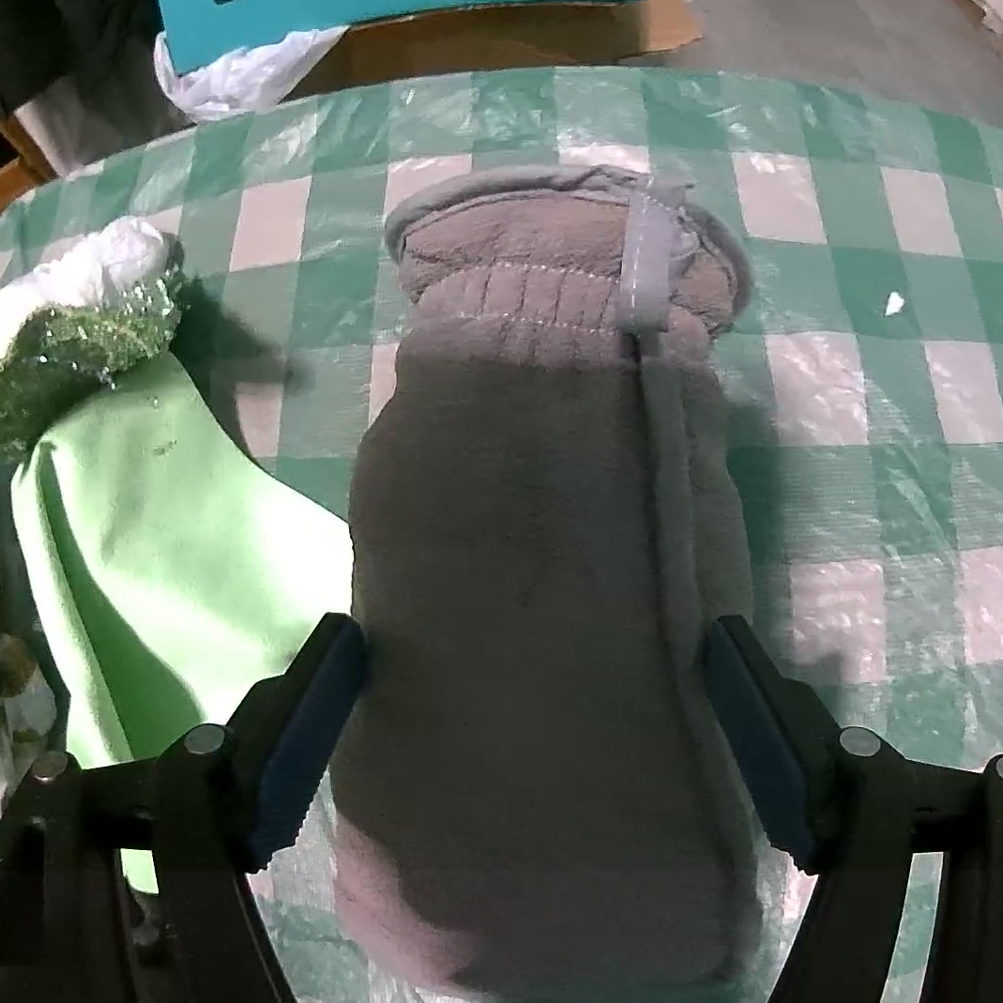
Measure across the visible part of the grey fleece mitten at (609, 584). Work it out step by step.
Actual size ≈ 8.8 cm
Edges: (352, 588), (750, 582)
Size in the image = √((750 - 352)² + (588 - 582)²) = 398 px
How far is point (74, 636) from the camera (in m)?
0.102
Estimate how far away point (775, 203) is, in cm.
16.8
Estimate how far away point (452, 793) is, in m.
0.102
